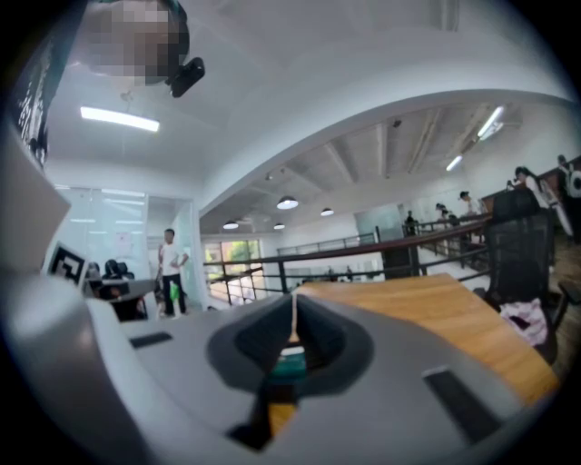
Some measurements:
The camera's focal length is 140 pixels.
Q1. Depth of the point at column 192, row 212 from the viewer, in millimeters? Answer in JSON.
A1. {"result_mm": 2506}

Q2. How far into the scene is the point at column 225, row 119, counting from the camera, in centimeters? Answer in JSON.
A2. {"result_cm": 218.0}

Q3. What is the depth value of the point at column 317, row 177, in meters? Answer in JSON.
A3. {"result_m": 5.365}

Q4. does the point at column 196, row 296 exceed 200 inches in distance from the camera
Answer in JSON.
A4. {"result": false}

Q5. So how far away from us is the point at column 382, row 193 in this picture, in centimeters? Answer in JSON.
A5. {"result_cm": 571.1}

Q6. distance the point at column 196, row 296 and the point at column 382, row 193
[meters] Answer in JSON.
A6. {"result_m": 7.758}

